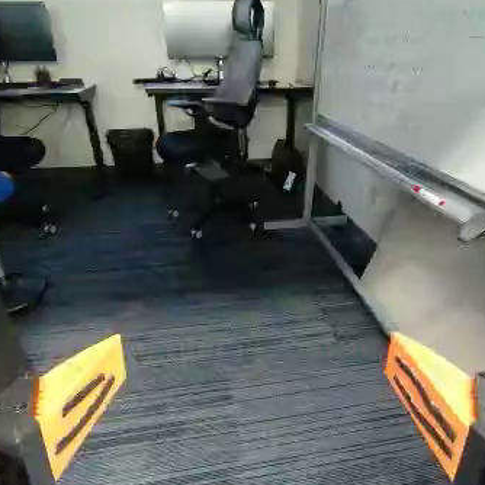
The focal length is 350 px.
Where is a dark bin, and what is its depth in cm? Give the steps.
Position in the image: (131, 145)
Edges: (129, 129), (129, 179)
Size in pixels = 179 - 129 = 50 px
Real size ≈ 39.5 cm
Depth = focal length × real size / size in pixels = 350 × 39.5 / 50 = 276.5 cm
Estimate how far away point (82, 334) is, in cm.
140.6
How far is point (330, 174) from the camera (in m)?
2.47
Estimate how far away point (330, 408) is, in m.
1.13
